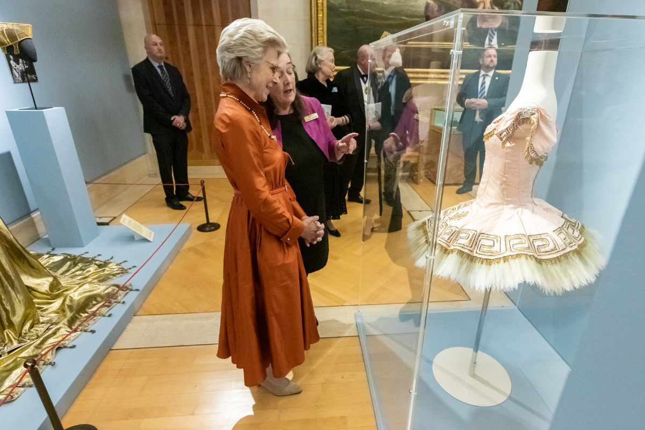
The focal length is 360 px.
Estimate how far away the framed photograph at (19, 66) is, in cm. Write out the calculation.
Opposite edges: (11, 50), (21, 83)
Actual size ≈ 31.3 cm
Apparent size = √((21 - 11)² + (83 - 50)²) = 34 px
Distance from the camera = focal length · actual size / apparent size = 360 · 31.3 / 34 = 331.4 cm
